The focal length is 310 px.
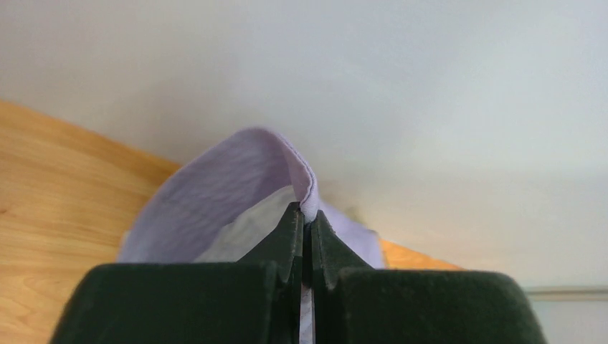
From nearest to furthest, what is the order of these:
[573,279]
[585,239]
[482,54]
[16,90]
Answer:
[482,54]
[16,90]
[585,239]
[573,279]

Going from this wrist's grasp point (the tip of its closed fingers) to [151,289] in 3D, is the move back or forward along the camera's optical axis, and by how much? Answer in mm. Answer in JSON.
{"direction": "back", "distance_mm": 117}

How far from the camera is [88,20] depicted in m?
0.19

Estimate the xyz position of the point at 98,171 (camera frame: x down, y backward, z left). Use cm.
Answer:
(-0.3, -29.6, 20.4)

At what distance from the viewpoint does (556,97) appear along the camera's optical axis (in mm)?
210

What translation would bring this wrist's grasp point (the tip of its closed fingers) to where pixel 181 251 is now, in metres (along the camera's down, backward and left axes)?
(0.027, -0.034, 0.075)

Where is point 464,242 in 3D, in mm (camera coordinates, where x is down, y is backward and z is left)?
(114, -518, -261)

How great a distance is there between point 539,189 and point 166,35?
1.248 ft

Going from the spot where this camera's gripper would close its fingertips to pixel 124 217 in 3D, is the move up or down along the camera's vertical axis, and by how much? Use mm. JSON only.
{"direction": "down", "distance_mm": 23}

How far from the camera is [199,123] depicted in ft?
0.91

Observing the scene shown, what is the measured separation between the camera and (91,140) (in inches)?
11.80

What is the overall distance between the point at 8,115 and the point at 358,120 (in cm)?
30.2

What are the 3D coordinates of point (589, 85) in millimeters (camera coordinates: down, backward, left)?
(-58, -198, -182)

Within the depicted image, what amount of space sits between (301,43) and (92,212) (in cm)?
24.6

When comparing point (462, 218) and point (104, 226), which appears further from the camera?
point (462, 218)

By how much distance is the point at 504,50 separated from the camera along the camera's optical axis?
0.18 metres

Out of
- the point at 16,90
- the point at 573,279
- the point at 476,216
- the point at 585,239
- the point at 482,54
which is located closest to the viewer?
the point at 482,54

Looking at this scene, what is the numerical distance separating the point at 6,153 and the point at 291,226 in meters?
0.29

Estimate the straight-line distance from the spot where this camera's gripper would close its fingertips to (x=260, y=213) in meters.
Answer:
0.03

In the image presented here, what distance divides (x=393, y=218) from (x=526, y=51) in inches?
11.92

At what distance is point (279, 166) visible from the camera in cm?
15.7

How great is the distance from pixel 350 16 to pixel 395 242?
1.468 ft

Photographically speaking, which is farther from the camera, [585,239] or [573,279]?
[573,279]

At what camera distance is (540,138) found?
0.25 m

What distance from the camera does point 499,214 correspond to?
40.1cm

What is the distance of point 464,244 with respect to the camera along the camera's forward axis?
0.53 meters

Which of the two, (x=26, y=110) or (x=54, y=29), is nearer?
(x=54, y=29)
